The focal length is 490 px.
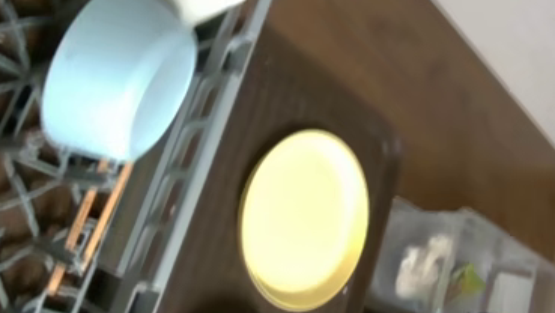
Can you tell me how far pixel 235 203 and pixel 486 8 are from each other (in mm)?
462

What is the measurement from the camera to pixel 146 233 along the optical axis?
0.34 m

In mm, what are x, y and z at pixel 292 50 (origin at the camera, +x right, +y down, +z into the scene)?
(14, -110, 515)

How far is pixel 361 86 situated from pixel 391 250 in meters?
0.20

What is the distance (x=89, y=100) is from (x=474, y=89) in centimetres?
66.4

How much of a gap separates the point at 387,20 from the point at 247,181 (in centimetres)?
30.7

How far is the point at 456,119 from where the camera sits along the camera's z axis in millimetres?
753

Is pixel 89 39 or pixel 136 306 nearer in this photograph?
pixel 89 39

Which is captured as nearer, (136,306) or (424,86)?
(136,306)

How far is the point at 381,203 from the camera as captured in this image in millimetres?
615

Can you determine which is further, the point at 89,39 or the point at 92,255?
the point at 92,255

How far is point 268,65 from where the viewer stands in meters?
0.50

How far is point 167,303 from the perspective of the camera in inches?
16.52

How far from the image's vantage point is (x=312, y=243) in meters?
0.54

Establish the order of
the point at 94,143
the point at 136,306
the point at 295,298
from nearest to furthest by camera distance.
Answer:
1. the point at 94,143
2. the point at 136,306
3. the point at 295,298

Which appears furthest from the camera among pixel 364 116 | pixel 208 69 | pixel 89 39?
pixel 364 116

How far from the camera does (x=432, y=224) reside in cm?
61.3

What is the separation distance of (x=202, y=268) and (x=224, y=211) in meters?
0.06

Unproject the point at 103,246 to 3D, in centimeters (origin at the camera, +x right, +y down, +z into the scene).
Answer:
(-13.5, 6.9, 36.2)

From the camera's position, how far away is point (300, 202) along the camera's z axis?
0.53 meters

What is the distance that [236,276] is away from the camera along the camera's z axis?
47.2 centimetres

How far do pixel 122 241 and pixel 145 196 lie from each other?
37 millimetres

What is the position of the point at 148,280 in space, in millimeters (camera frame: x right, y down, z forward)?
(-86, 82, 314)
